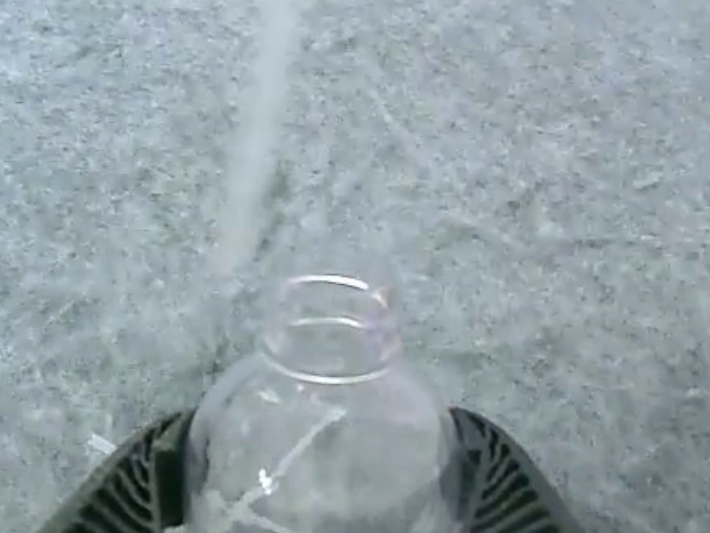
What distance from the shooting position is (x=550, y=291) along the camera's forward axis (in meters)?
0.265

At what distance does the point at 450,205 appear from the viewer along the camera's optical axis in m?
0.278

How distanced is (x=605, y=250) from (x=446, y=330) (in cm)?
7.3

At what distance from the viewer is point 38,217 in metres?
0.252

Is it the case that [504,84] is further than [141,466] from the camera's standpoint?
Yes

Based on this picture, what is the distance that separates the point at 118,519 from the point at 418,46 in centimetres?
26.5

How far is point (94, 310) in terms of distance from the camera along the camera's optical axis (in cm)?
23.7

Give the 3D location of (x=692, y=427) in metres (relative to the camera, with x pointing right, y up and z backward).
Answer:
(0.112, -0.053, -0.245)

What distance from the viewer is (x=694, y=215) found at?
29.2 cm

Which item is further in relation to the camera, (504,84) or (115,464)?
(504,84)

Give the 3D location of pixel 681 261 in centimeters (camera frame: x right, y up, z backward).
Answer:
(12.3, 0.2, -28.0)

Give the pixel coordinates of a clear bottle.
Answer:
(323, 487)

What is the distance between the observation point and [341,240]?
0.863 ft

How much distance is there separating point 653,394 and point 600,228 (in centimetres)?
6.7

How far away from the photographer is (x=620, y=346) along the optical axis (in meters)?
0.257

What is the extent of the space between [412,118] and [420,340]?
0.100m

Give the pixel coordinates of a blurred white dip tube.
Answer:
[264,95]

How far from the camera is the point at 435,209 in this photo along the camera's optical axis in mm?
277

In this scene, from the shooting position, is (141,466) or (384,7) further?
(384,7)
